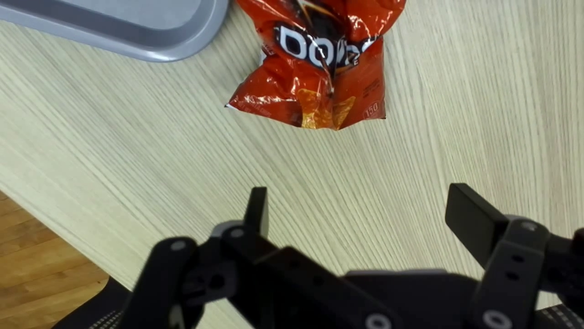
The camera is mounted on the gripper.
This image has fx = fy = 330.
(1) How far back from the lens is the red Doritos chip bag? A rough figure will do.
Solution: around 0.19 m
